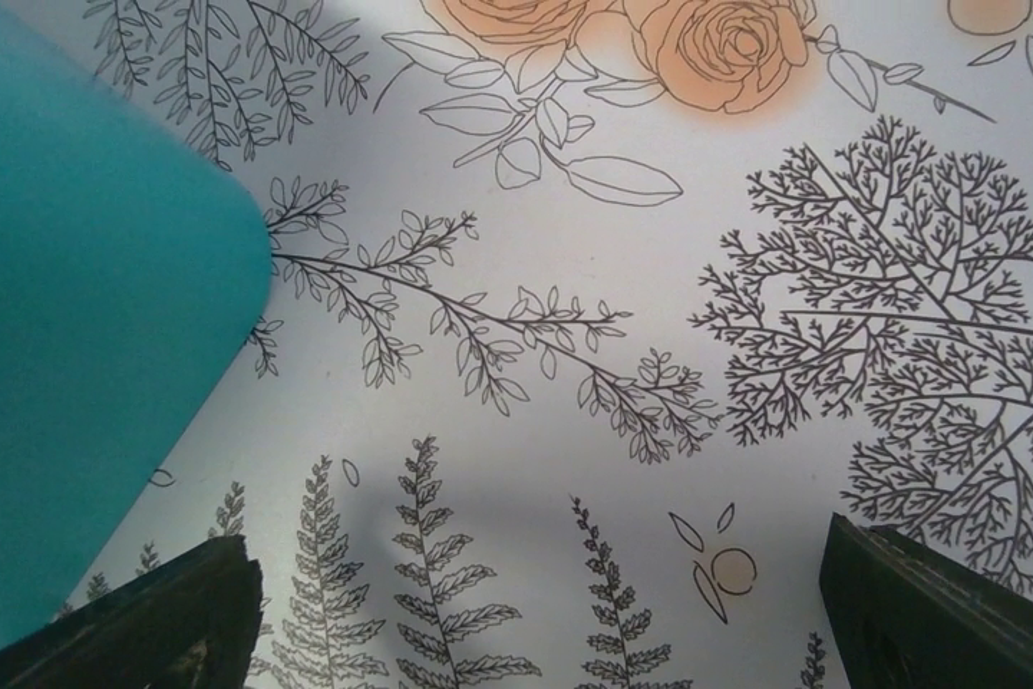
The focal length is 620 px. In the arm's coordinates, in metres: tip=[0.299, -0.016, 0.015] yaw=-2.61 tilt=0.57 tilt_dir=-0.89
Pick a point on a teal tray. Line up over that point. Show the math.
Teal tray: at (59, 330)
Spot straight below the gripper: (558, 557)
Error right in the picture ≈ -0.060 m
Error up in the picture ≈ 0.034 m
Picture right, in the arm's axes = (cos(yaw), sin(yaw)) = (cos(-2.61), sin(-2.61)) = (-0.862, -0.507)
Picture up, in the arm's axes = (-sin(yaw), cos(yaw)) = (0.507, -0.862)
Move = error right · picture right + error up · picture up = -0.060 · (-0.862, -0.507) + 0.034 · (0.507, -0.862) = (0.069, 0.001) m
New position = tip + move = (0.299, -0.016) + (0.069, 0.001) = (0.368, -0.015) m
Distance to move = √(0.069² + 0.001²) = 0.069 m
Lined up already (within 0.02 m)? 0.069 ≥ 0.02, so no
